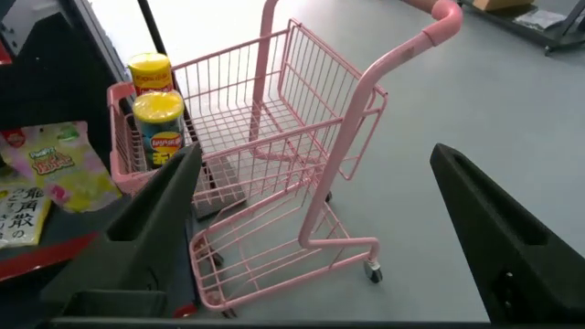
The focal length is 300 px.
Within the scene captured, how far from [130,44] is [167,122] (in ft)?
7.527

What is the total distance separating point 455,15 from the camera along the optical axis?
442 mm

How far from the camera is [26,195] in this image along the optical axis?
0.691 meters

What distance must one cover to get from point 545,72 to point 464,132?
3.219 feet

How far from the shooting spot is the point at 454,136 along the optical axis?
5.371ft

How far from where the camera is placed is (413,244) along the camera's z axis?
3.974ft

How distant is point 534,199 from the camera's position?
4.468ft

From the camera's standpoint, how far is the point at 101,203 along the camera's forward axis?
0.681 meters

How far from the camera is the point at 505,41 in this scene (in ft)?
7.587

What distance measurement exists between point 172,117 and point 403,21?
9.206 ft

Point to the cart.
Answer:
(366, 91)

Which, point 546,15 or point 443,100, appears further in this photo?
point 546,15

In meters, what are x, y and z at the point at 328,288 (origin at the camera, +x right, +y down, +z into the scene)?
(0.142, 0.444, 1.100)

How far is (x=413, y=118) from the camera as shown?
1728mm

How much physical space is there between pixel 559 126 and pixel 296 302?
1774mm

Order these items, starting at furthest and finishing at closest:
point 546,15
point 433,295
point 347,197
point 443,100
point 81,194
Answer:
point 546,15, point 443,100, point 347,197, point 433,295, point 81,194

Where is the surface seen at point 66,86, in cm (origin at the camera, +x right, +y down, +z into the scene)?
(-53.5, -19.4, 71.9)

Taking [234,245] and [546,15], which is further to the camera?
[546,15]
